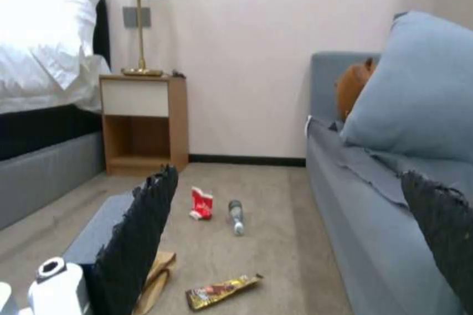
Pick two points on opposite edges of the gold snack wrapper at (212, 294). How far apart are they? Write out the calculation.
Physical size ≈ 20.6 cm
Edges: (188, 301), (257, 282)
Size in pixels = √((257 − 188)² + (301 − 282)²) = 72 px
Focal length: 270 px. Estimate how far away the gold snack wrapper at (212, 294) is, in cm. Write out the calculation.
Distance = focal length × physical size ÷ size in pixels = 270 × 20.6 ÷ 72 = 77.2 cm
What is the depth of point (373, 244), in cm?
50.0
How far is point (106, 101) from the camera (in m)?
1.502
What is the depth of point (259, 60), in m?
1.787
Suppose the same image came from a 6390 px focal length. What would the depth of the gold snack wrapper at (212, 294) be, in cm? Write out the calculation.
Distance = focal length × physical size ÷ size in pixels = 6390 × 20.6 ÷ 72 = 1828.2 cm
